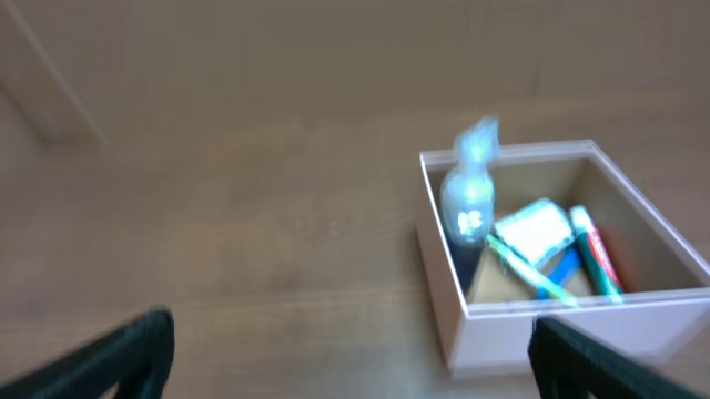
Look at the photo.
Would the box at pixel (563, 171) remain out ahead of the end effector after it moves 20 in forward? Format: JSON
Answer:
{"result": false}
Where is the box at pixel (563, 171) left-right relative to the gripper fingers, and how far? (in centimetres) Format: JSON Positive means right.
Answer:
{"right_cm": 23.2}
